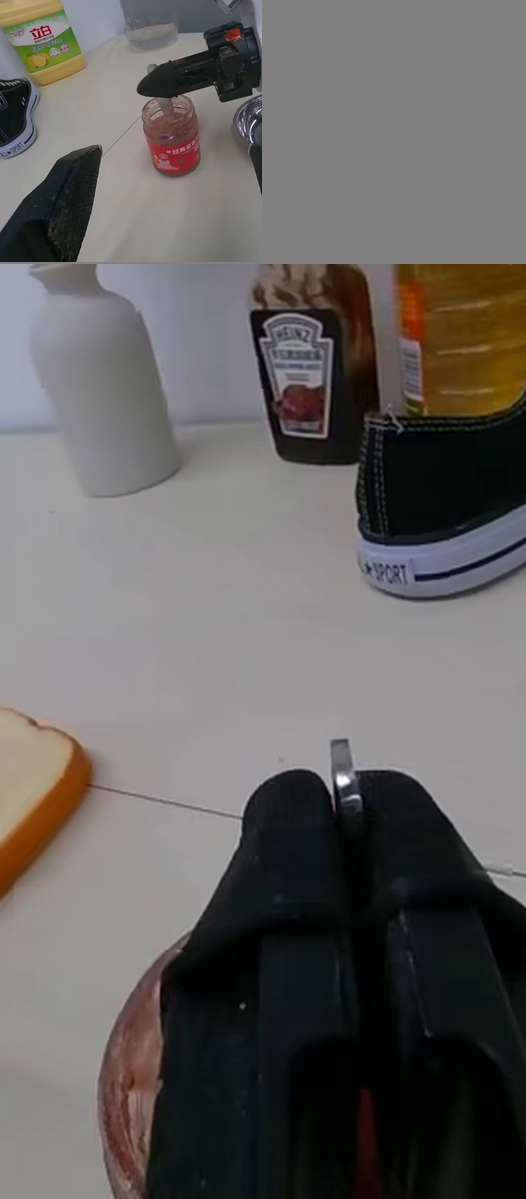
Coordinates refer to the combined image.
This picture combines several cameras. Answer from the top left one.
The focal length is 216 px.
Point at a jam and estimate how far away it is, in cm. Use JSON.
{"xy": [172, 139], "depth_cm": 20.6}
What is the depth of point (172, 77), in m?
0.186
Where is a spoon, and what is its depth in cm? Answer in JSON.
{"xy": [166, 109], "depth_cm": 21.0}
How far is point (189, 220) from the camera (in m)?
0.203
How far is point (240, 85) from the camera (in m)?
0.177
